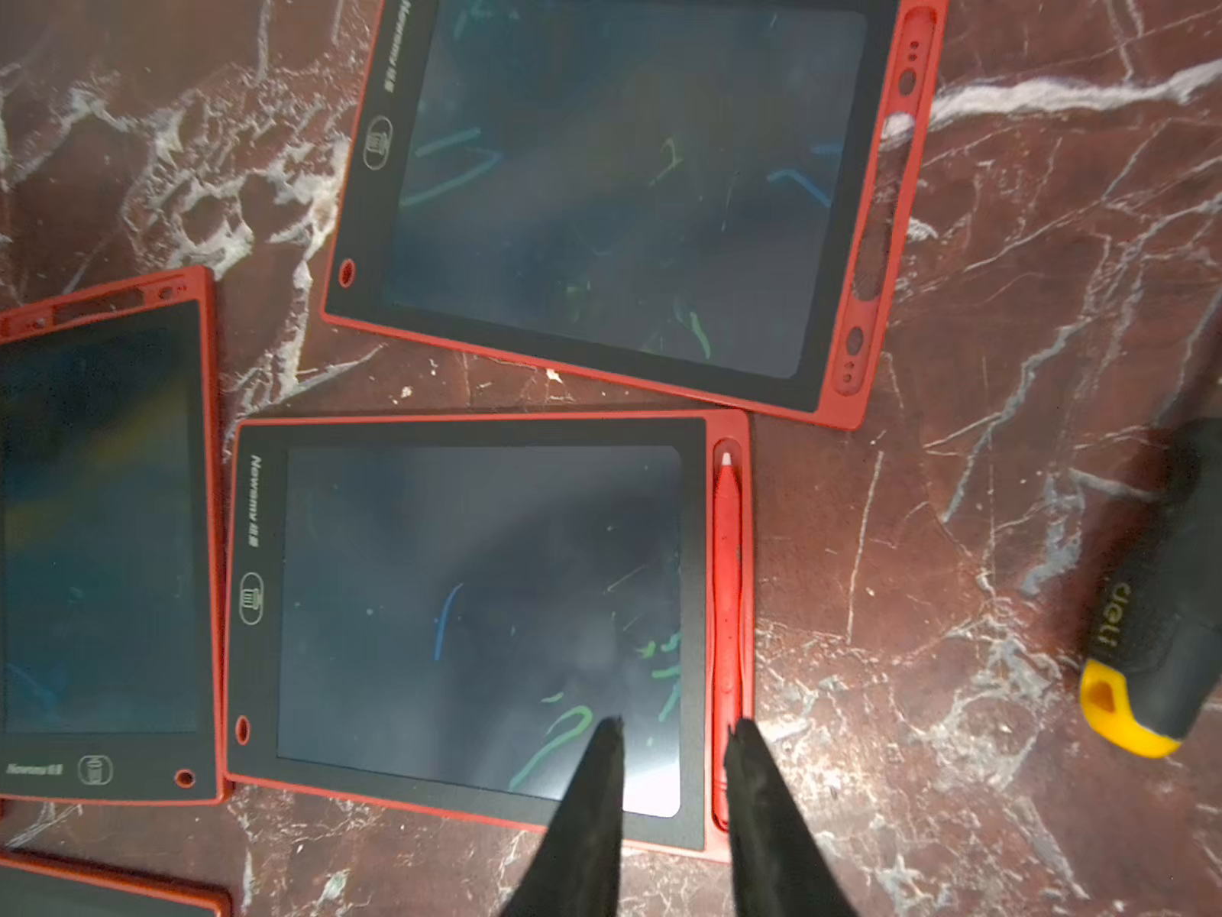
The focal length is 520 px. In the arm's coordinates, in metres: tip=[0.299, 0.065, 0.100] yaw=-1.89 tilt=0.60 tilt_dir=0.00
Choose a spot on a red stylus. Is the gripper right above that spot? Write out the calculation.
Red stylus: at (726, 588)
Going straight down, the gripper lands at: (727, 634)
Offset right in the image ≈ 0.000 m
Offset up in the image ≈ 0.015 m
Image right, in the arm's axes = (cos(yaw), sin(yaw)) = (cos(-1.89), sin(-1.89)) = (-0.314, -0.949)
Image up, in the arm's axes = (-sin(yaw), cos(yaw)) = (0.949, -0.314)
Move = offset right * image right + offset up * image up = 0.000 * (-0.314, -0.949) + 0.015 * (0.949, -0.314) = (0.014, -0.005) m
Goal = tip + move = (0.299, 0.065) + (0.014, -0.005) = (0.313, 0.060) m
Length of the move = sqrt(0.014^2 + (-0.005)^2) = 0.015 m
Lined up (within 0.02 m)? 0.015 < 0.02, so yes
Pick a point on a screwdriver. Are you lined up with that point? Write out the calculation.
Screwdriver: at (1172, 588)
Going straight down, the gripper lands at: (727, 634)
Offset right in the image ≈ 0.120 m
Offset up in the image ≈ 0.022 m
Image right, in the arm's axes = (cos(yaw), sin(yaw)) = (cos(-1.89), sin(-1.89)) = (-0.314, -0.949)
Image up, in the arm's axes = (-sin(yaw), cos(yaw)) = (0.949, -0.314)
Move = offset right * image right + offset up * image up = 0.120 * (-0.314, -0.949) + 0.022 * (0.949, -0.314) = (-0.017, -0.121) m
Goal = tip + move = (0.299, 0.065) + (-0.017, -0.121) = (0.282, -0.056) m
Length of the move = sqrt((-0.017)^2 + (-0.121)^2) = 0.122 m
Lined up (within 0.02 m)? 0.122 >= 0.02, so no
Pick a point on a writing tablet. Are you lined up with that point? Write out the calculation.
Writing tablet: at (474, 619)
Going straight down, the gripper lands at: (727, 634)
Offset right in the image ≈ -0.098 m
Offset up in the image ≈ 0.000 m
Image right, in the arm's axes = (cos(yaw), sin(yaw)) = (cos(-1.89), sin(-1.89)) = (-0.314, -0.949)
Image up, in the arm's axes = (-sin(yaw), cos(yaw)) = (0.949, -0.314)
Move = offset right * image right + offset up * image up = -0.098 * (-0.314, -0.949) + 0.000 * (0.949, -0.314) = (0.031, 0.093) m
Goal = tip + move = (0.299, 0.065) + (0.031, 0.093) = (0.330, 0.158) m
Length of the move = sqrt(0.031^2 + 0.093^2) = 0.098 m
Lined up (within 0.02 m)? 0.098 >= 0.02, so no
